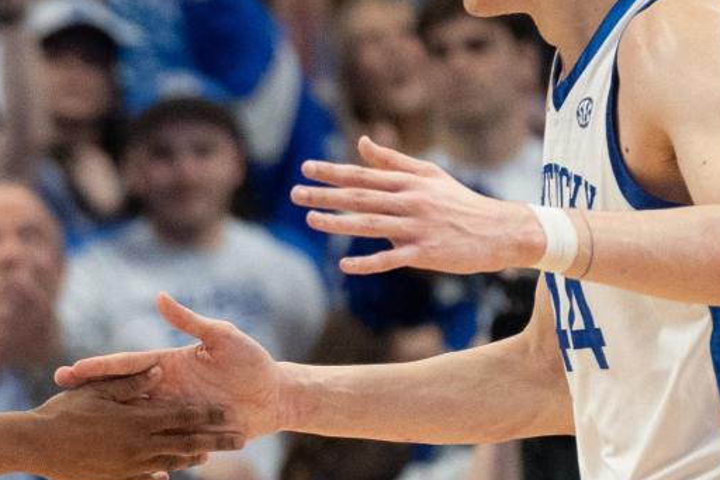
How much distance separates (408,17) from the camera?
51.1 ft

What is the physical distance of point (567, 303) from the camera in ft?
22.4

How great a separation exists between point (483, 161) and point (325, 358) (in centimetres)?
121

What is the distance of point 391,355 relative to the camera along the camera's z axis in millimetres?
13571

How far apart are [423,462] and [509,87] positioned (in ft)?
6.62

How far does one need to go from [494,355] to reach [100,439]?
1217mm

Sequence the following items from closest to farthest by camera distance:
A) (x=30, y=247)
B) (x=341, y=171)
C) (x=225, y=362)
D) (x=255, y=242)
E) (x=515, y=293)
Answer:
(x=341, y=171) < (x=225, y=362) < (x=515, y=293) < (x=30, y=247) < (x=255, y=242)

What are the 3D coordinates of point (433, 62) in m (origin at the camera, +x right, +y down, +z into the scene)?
(0.24, -0.58, 14.88)

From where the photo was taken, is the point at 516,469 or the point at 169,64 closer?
the point at 516,469

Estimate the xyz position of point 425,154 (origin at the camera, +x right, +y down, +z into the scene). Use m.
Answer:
(0.22, -0.28, 15.02)

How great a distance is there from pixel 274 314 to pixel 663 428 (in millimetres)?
7946

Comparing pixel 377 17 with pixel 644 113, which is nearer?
pixel 644 113

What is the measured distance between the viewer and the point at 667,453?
6.46 m

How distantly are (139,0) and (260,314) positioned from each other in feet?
6.99

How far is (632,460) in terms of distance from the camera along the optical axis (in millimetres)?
6538

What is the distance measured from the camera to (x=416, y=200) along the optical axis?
5.88 m

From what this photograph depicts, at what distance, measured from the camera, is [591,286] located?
263 inches

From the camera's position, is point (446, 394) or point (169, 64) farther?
point (169, 64)

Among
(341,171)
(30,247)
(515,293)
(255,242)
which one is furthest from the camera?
(255,242)

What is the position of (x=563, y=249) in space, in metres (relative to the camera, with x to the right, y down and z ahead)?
(0.26, 0.01, 5.86)

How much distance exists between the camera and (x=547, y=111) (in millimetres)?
6940

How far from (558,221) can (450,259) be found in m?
0.18

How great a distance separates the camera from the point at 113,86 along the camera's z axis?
15.6 meters
